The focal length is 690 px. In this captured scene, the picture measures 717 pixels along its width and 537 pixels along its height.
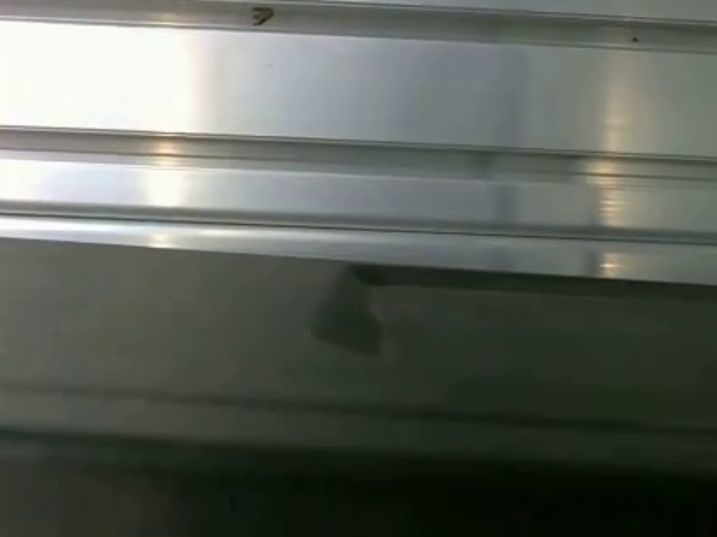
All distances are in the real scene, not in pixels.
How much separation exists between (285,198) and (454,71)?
6.5 cm

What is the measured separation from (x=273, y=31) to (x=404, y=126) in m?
0.050

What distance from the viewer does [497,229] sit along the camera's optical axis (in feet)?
0.710

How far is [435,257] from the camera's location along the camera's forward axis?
8.47 inches

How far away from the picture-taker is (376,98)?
0.207 meters

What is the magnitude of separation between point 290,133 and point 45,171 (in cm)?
7.7

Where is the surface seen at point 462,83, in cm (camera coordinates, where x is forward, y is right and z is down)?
(20.6, 3.2, -5.7)

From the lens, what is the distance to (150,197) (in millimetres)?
213

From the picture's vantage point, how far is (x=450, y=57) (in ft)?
0.674

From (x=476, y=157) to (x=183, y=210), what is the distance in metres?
0.095

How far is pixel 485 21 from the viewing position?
206 millimetres

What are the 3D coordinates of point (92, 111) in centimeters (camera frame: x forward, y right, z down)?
(20.6, -8.1, -4.8)

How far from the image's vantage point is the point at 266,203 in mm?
213

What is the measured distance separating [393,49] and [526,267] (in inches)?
3.15

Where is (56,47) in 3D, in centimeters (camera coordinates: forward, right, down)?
(20.4, -9.2, -6.8)

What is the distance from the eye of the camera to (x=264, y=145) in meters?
0.213

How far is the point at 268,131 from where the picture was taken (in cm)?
20.8

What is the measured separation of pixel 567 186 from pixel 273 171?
0.093 m
